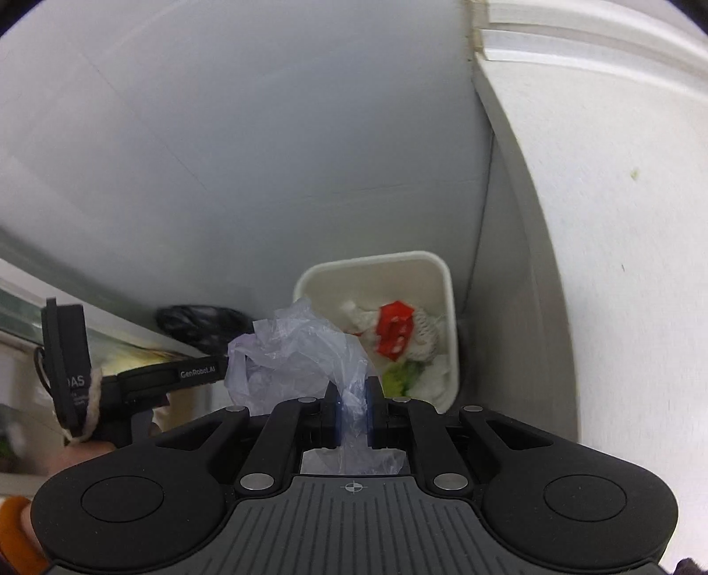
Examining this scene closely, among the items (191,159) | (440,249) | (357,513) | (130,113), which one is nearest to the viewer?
(357,513)

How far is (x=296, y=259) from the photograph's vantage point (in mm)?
490

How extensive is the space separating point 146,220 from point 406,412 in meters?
0.443

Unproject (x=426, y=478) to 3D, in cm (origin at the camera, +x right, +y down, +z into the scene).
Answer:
(1.3, 3.3, 5.8)

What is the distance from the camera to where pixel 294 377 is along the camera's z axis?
0.426 ft

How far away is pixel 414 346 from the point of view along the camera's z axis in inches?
19.75

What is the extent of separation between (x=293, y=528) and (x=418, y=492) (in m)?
0.023

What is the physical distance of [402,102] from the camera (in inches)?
9.27

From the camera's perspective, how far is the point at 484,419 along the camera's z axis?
81 millimetres

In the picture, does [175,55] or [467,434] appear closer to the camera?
[467,434]

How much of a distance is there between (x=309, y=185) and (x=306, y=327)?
24.0 centimetres

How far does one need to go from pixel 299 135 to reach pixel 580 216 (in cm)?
24.2

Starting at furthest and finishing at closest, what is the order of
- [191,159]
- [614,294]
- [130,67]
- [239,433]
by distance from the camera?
[191,159]
[130,67]
[614,294]
[239,433]

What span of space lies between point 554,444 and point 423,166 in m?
0.302

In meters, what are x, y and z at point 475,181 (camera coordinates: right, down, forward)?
(0.127, -0.136, 0.321)

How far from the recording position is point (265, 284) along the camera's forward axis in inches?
22.67

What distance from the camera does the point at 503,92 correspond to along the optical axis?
0.541 feet

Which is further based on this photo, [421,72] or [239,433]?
[421,72]

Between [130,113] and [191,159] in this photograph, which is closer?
[130,113]

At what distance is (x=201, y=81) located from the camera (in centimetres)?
20.3

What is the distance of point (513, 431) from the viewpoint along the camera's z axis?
2.96 inches

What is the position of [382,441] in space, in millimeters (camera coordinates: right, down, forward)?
(7, 39, 91)

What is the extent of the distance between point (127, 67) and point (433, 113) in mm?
268
